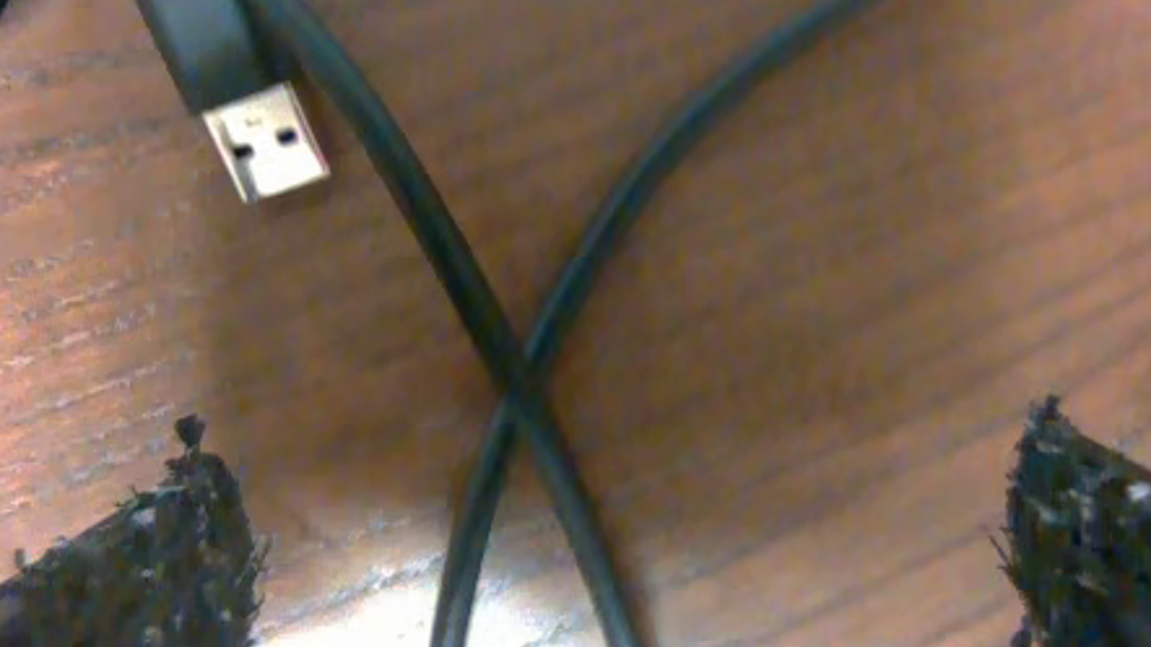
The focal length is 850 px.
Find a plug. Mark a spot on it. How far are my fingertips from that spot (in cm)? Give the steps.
Where the fingertips would meet: pixel (603, 532), depth ≈ 9.5 cm
Plug: pixel (235, 92), depth ≈ 10.5 cm
Ahead = object depth − fingertip depth = 10.5 − 9.5 = 1.0 cm
Right of the fingertips ≈ -4.6 cm
Down from the fingertips ≈ -5.1 cm
Straight-line distance = √(ahead² + right² + down²) = √(1.0² + (-4.6)² + (-5.1)²) = 6.9 cm
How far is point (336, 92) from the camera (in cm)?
10.6
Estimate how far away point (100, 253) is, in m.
0.11
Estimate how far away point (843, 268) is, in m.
0.12
